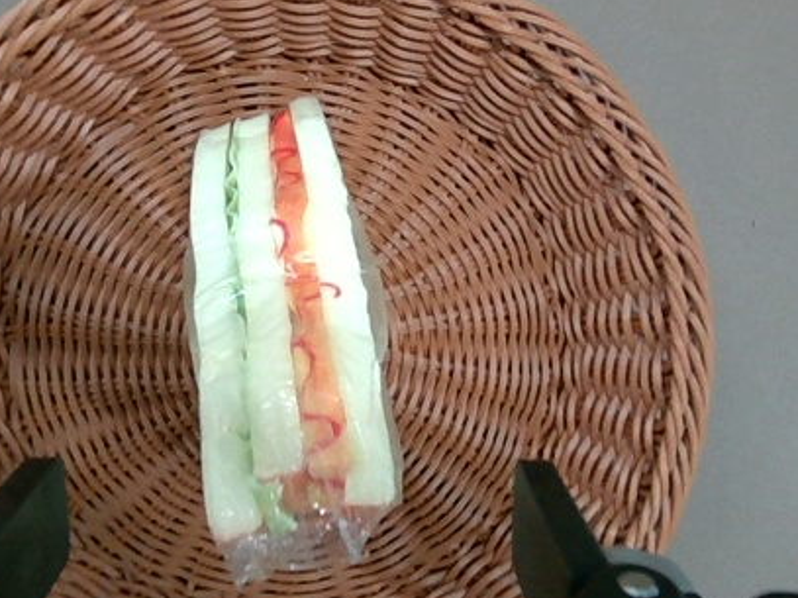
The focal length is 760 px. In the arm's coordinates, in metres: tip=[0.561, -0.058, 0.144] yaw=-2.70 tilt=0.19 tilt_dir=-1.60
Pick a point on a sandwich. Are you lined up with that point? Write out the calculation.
Sandwich: at (291, 340)
Where the gripper would land: (294, 450)
Gap right in the picture ≈ -0.001 m
Gap up in the picture ≈ 0.024 m
Picture right, in the arm's axes = (cos(yaw), sin(yaw)) = (cos(-2.70), sin(-2.70)) = (-0.904, -0.427)
Picture up, in the arm's axes = (-sin(yaw), cos(yaw)) = (0.427, -0.904)
Move = gap right × picture right + gap up × picture up = -0.001 × (-0.904, -0.427) + 0.024 × (0.427, -0.904) = (0.011, -0.021) m
New position = tip + move = (0.561, -0.058) + (0.011, -0.021) = (0.572, -0.079) m
Distance to move = √(0.011² + (-0.021)²) = 0.024 m
Lined up (within 0.02 m)? 0.024 ≥ 0.02, so no
